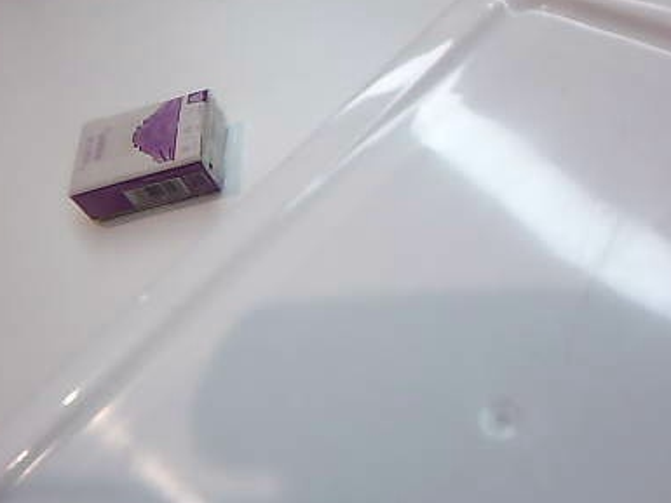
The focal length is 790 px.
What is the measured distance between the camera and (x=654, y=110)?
34.5cm

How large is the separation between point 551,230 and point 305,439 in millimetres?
128

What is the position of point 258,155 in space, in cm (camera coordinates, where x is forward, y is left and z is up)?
(40.9, 4.0, 5.0)

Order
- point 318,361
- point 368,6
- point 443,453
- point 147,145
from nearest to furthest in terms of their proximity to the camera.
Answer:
point 443,453 → point 318,361 → point 147,145 → point 368,6

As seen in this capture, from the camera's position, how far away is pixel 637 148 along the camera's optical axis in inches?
13.21

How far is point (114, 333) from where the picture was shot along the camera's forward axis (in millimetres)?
364

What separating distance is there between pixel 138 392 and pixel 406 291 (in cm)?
12.3

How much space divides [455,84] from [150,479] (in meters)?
0.233

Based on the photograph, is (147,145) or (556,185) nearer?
(556,185)

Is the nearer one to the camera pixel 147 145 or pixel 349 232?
pixel 349 232

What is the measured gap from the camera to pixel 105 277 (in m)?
0.389

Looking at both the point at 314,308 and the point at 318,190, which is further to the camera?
the point at 318,190

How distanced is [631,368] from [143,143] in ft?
0.824

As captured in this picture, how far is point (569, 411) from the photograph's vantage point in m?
0.275

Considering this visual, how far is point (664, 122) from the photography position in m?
0.339

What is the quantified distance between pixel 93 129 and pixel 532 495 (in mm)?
290

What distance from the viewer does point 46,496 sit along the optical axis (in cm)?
31.9

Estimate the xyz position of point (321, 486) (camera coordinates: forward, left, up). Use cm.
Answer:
(28.5, 0.5, -8.5)

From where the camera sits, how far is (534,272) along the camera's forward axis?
314mm

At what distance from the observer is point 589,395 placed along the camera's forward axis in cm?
27.7

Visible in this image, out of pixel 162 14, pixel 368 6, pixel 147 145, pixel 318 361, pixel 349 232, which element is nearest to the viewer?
pixel 318 361

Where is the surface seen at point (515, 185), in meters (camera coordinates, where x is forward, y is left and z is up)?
(0.343, -0.076, 0.028)

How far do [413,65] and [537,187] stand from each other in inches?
4.36
